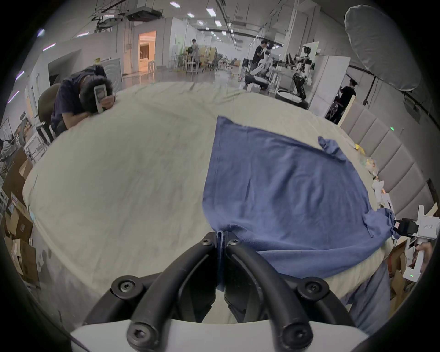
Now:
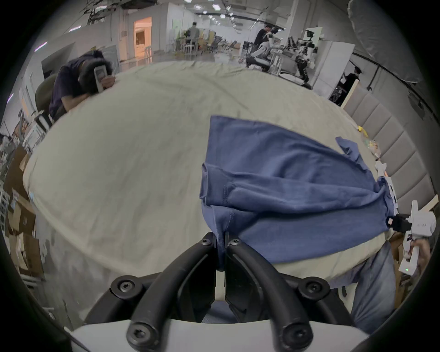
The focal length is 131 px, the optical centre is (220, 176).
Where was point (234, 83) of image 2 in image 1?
[231, 110]
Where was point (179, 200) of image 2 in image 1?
[173, 247]
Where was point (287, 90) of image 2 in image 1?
[285, 114]
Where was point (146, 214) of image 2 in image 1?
[143, 257]
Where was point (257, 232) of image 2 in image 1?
hidden
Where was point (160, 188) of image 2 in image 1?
[156, 234]
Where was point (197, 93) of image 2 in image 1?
[193, 124]
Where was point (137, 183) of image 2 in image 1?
[134, 226]
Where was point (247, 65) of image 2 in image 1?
[246, 84]
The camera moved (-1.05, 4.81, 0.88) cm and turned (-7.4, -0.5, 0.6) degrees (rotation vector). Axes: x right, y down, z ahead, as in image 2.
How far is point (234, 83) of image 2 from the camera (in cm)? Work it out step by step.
Same point in image 1: (231, 110)
Lens distortion: too large to triangulate
Estimated depth ≈ 43.9 cm
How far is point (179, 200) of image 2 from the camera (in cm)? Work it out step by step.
Same point in image 1: (173, 247)
Lens distortion: too large to triangulate
Estimated depth ≈ 16.4 cm
